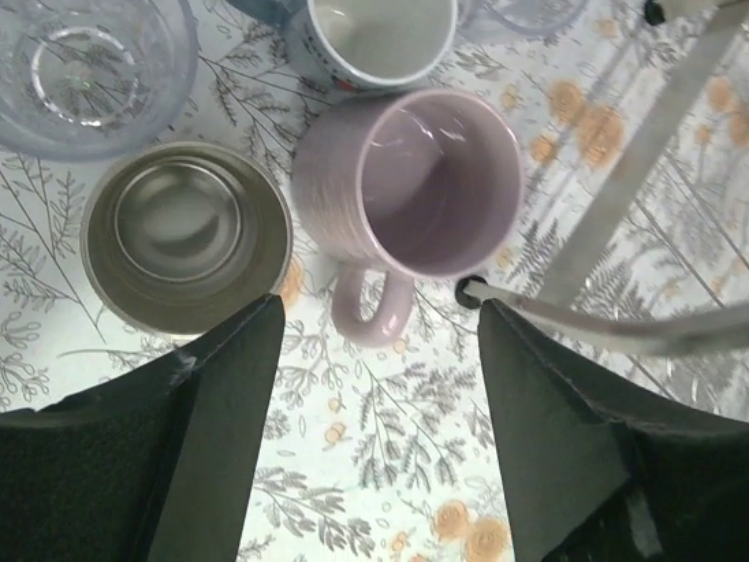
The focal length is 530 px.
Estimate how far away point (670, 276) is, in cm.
44.5
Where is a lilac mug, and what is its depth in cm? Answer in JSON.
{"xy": [409, 179], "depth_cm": 32.4}
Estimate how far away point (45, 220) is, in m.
0.253
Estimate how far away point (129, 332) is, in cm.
27.3
